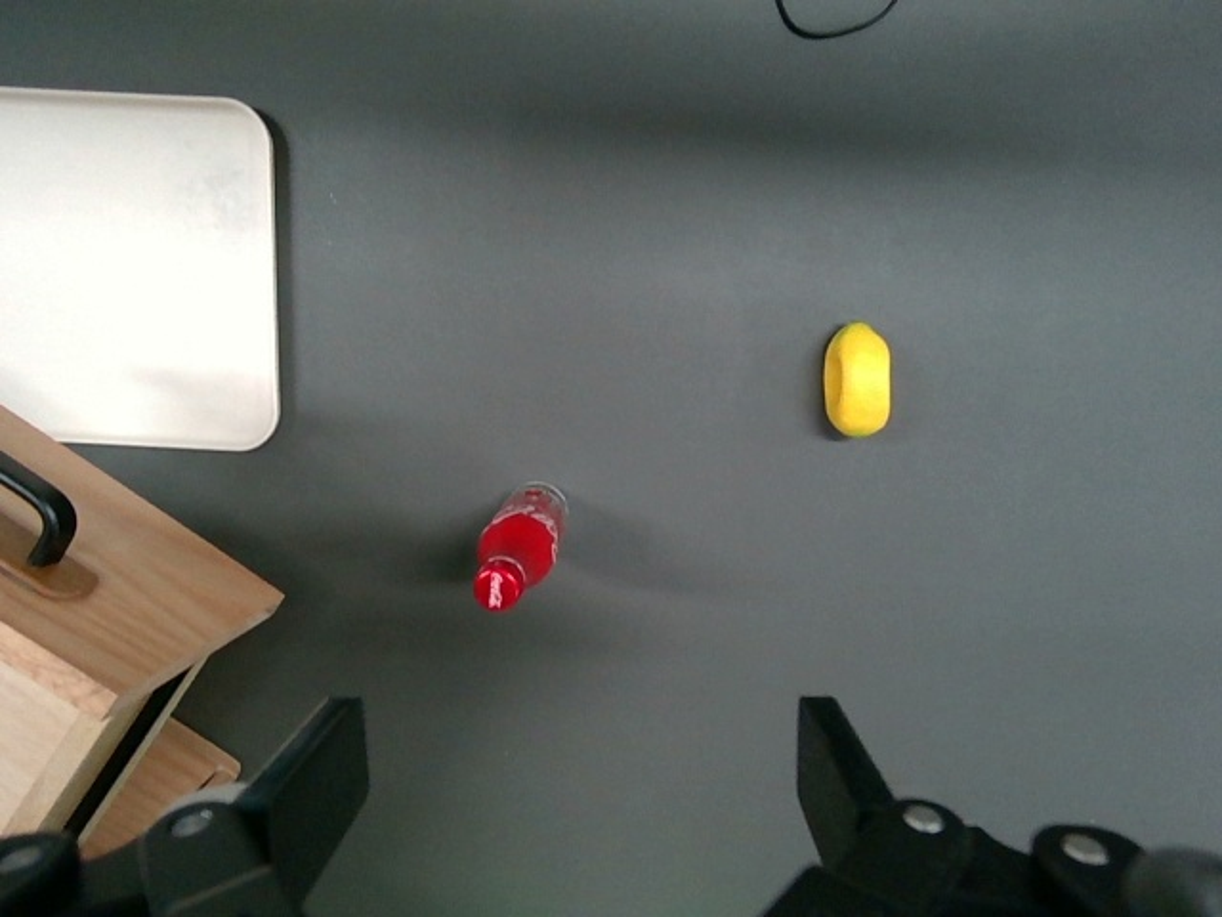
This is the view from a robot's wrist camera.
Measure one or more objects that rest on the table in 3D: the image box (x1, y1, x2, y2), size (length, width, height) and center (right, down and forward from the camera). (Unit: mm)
1. red soda bottle: [474, 483, 567, 613], [48, 40, 190], [-58, 52, 515] mm
2. yellow oval object: [823, 323, 890, 437], [82, 40, 56], [184, -59, 560] mm

